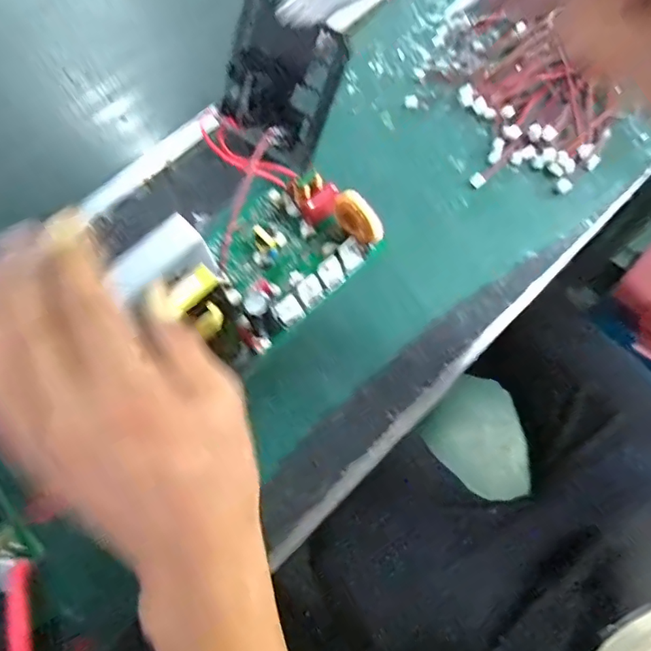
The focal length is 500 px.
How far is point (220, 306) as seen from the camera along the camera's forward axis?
332 millimetres

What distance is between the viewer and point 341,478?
31.6 centimetres

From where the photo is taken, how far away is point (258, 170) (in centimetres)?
35.7

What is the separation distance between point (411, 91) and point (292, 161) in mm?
121

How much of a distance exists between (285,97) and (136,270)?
0.573 ft

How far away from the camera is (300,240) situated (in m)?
0.365

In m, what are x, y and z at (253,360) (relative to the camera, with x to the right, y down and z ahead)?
(-0.047, 0.023, 0.334)

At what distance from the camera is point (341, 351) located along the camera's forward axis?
339mm

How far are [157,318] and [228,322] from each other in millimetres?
116

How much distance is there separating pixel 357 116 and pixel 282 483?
28.9 cm

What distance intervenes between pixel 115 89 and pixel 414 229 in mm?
1328

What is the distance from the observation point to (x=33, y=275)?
19.8 cm

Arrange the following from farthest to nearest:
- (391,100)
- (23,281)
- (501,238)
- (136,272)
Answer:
(391,100) > (501,238) > (136,272) > (23,281)

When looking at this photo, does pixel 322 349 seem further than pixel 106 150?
No

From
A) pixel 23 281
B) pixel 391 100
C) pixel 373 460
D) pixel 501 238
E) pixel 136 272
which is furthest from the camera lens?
pixel 391 100

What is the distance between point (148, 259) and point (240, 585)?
186 mm

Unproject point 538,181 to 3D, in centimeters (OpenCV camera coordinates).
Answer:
(16.1, -10.9, 38.1)

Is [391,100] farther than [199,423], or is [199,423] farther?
[391,100]

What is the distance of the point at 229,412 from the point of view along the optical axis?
220 millimetres

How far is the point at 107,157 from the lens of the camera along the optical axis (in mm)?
1323

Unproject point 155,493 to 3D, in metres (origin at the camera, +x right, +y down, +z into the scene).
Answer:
(-0.066, 0.065, 0.194)

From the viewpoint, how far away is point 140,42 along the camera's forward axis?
56.74 inches

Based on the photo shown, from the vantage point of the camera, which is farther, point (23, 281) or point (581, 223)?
point (581, 223)
